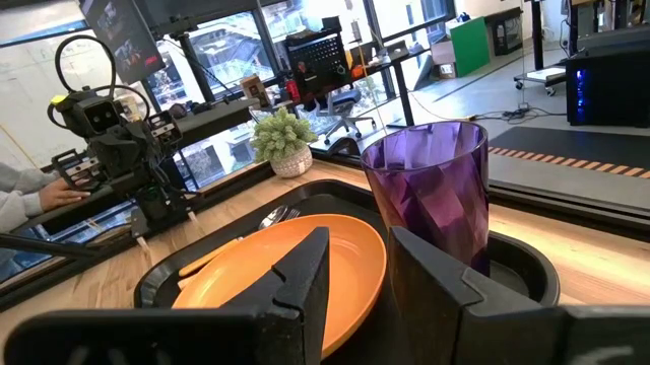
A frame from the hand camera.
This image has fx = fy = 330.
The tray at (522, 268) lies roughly 26.4 cm from the fingertips.
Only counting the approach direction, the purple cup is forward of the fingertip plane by 10.1 cm.
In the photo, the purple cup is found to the right of the gripper.
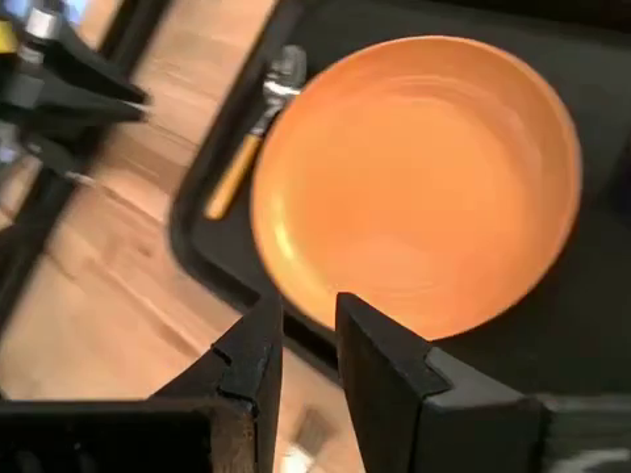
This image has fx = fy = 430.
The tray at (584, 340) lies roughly 27.3 cm from the fingertips.
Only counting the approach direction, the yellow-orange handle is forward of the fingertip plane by 34.2 cm.
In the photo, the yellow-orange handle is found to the left of the gripper.
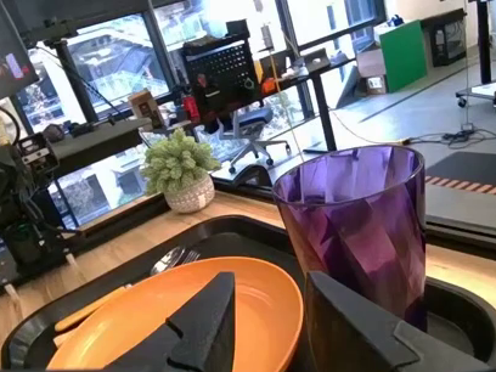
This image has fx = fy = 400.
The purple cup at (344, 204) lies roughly 10.9 cm from the fingertips.
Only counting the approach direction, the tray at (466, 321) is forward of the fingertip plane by 16.2 cm.
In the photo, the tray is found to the right of the gripper.
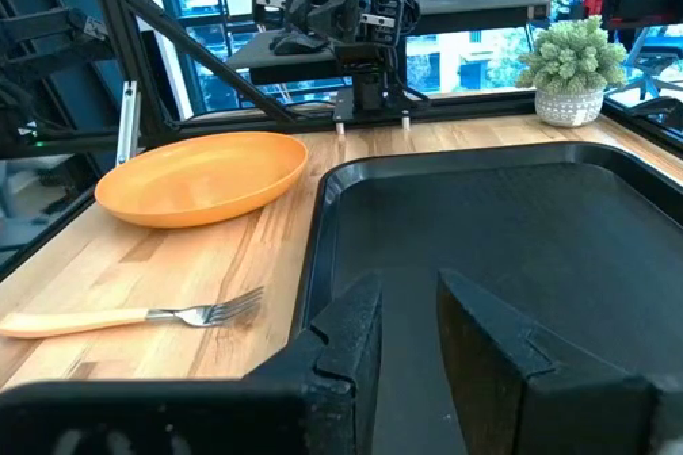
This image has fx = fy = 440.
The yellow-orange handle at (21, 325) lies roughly 36.5 cm from the fingertips.
